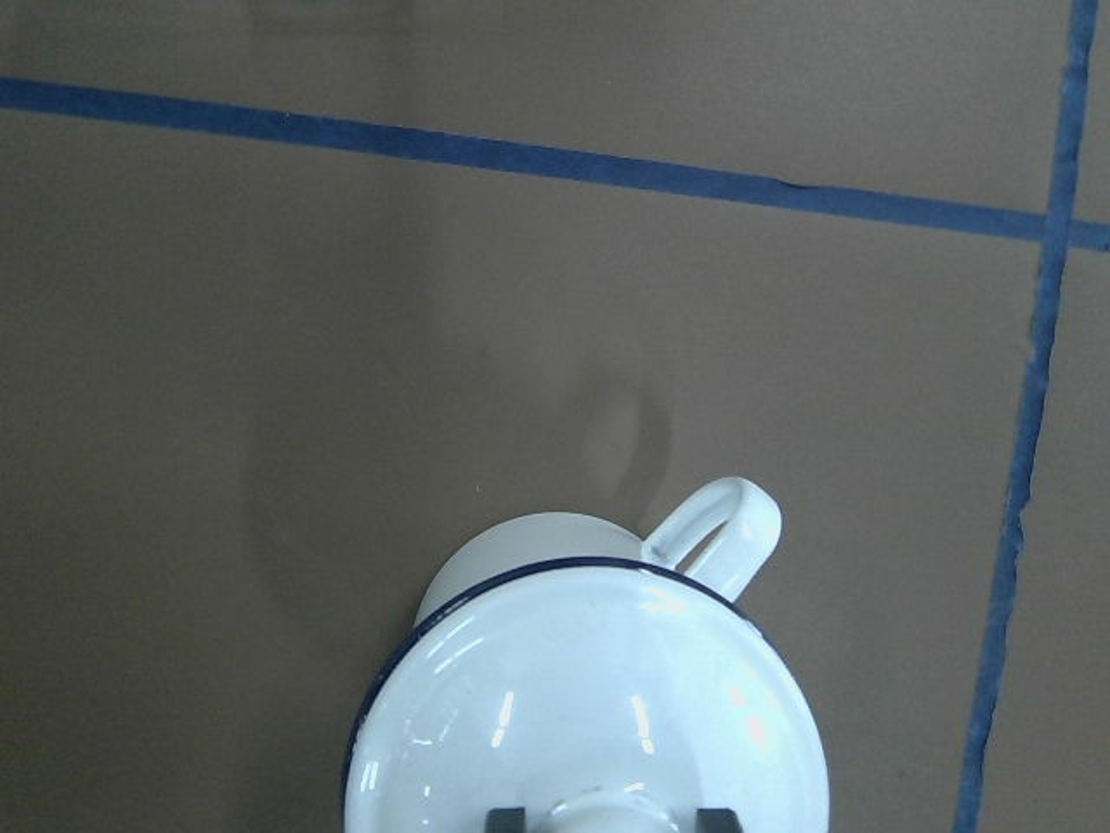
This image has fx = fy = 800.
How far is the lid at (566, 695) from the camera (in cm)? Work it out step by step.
Physical size ≈ 9.8 cm
Edges: (370, 695), (800, 695)
Apparent size = 800 − 370 = 430 px
Distance from the camera = focal length × physical size ÷ apparent size = 800 × 9.8 ÷ 430 = 18.2 cm
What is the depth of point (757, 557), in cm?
21.5
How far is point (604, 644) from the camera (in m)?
0.17
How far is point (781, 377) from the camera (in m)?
0.28
